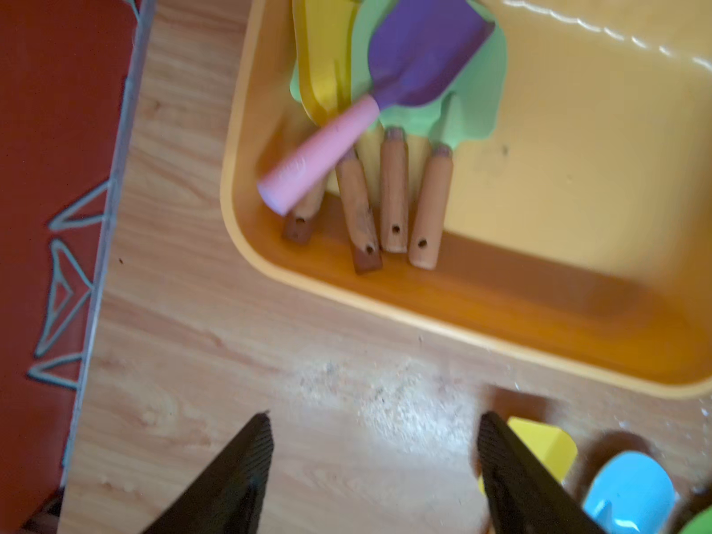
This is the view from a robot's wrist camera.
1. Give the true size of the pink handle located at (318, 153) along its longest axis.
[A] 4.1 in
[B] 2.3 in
A
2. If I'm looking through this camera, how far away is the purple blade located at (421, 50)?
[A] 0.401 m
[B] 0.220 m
B
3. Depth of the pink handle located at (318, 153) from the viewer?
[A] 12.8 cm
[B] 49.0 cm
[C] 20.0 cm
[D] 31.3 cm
C
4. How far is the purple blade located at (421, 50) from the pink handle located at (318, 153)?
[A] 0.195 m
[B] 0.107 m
B
